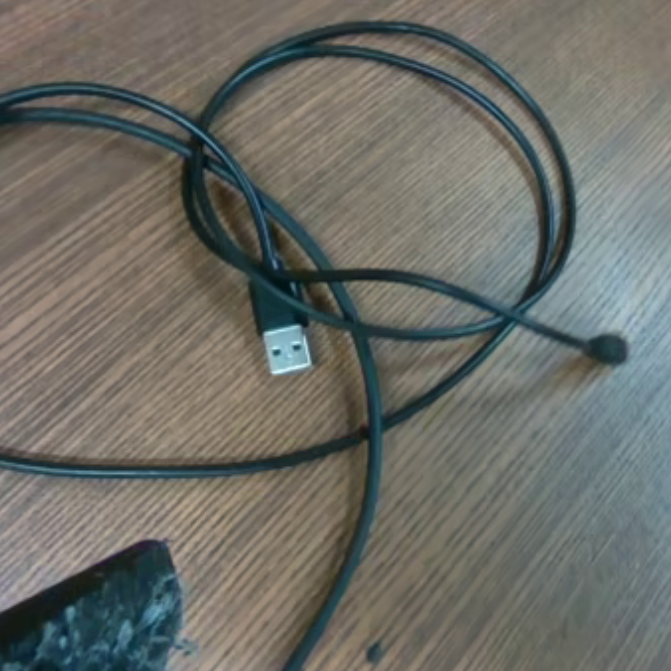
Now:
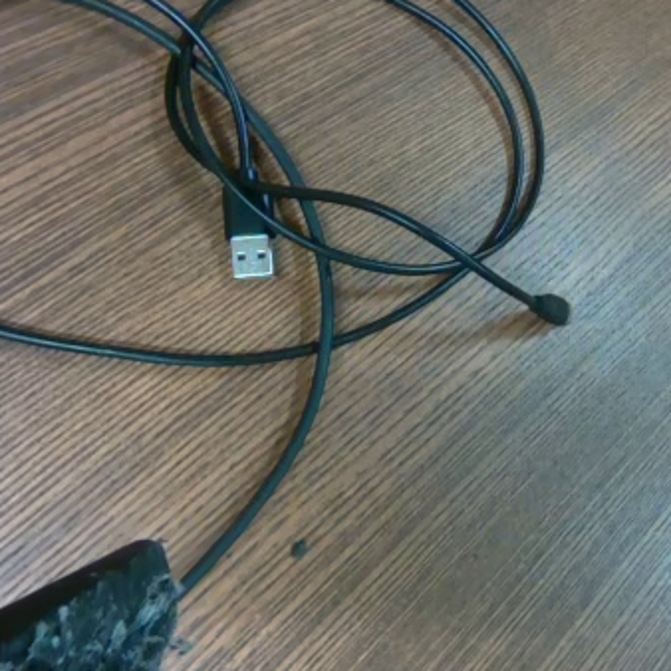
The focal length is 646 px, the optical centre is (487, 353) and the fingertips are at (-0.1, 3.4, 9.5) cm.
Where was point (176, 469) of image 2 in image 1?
[236, 585]
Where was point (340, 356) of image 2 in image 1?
[392, 438]
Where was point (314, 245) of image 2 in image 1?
[349, 324]
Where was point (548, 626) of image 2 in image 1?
out of view
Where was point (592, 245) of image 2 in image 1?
[638, 277]
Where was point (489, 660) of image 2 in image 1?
out of view
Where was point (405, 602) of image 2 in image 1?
out of view
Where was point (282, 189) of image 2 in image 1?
[309, 274]
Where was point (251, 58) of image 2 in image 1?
[261, 145]
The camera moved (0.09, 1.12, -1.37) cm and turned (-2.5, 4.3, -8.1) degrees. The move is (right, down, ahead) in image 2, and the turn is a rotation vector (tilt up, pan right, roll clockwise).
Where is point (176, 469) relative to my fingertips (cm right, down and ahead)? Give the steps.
Match in image 1: (236, 585)
Lens distortion: small
Without the rotation = (236, 585) rotated by (2.5, -4.3, 8.1) degrees = (153, 519)
Disparity in y = 519 - 469 = 50 px
Pixels from centre = 519 - 353 = 166 px
Depth = (focal length * move down - pixels from centre * move ahead) / disparity = (646 * 1.12 - 166 * (-1.37)) / 50 = (723.52 - (-227.42)) / 50 = 950.94 / 50 = 19.0 cm
Right of the camera = (x - centre x) * depth / focal length = (176 - 487) * 19.0 / 646 = -9.1 cm
Down from the camera = (y - centre y) * depth / focal length = (469 - 353) * 19.0 / 646 = 3.4 cm
From the fingertips = (right, down, depth) - fingertips = (-9.1, 3.4, 19.0) - (-0.1, 3.4, 9.5) = (-9.0, 0.0, 9.5) cm
Is that point where the fingertips would close? no
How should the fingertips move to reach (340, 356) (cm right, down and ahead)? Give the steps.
Match in image 1: (392, 438)
Lens distortion: small
Without the rotation = (392, 438) rotated by (2.5, -4.3, 8.1) degrees = (333, 393)
Disparity in y = 393 - 356 = 37 px
Pixels from centre = 393 - 353 = 40 px
Depth = (focal length * move down - pixels from centre * move ahead) / disparity = (646 * 1.12 - 40 * (-1.37)) / 37 = (723.52 - (-54.8)) / 37 = 778.32 / 37 = 21.0 cm
Right of the camera = (x - centre x) * depth / focal length = (340 - 487) * 21.0 / 646 = -4.8 cm
Down from the camera = (y - centre y) * depth / focal length = (356 - 353) * 21.0 / 646 = 0.1 cm
From the fingertips = (right, down, depth) - fingertips = (-4.8, 0.1, 21.0) - (-0.1, 3.4, 9.5) = (-4.7, -3.3, 11.5) cm
Is that point where the fingertips would close? no
